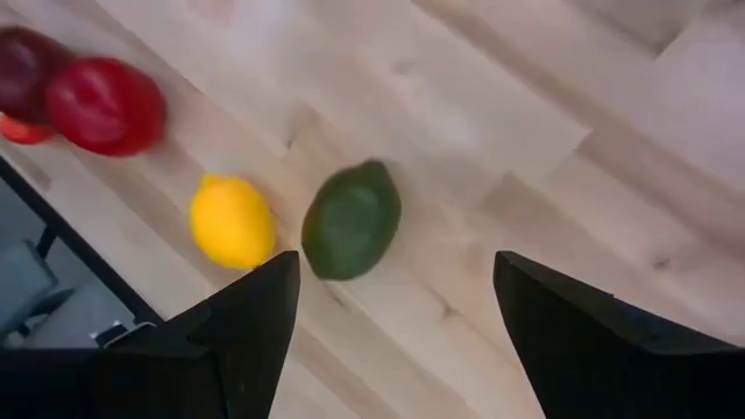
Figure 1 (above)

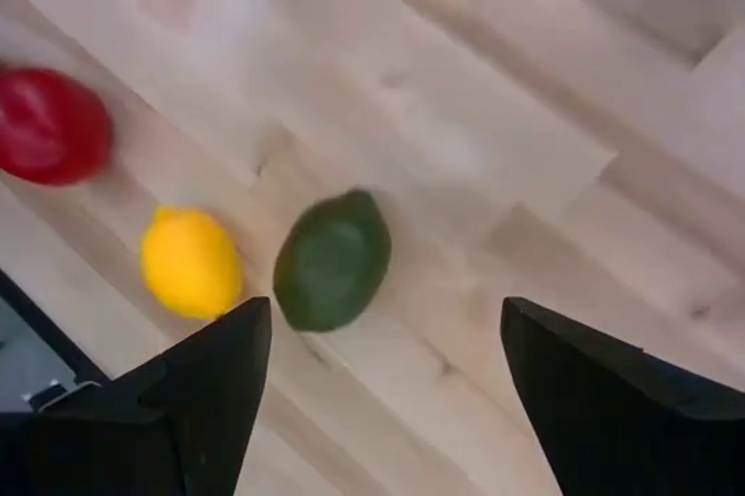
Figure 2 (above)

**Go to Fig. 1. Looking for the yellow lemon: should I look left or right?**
left

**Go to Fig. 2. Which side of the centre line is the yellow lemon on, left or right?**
left

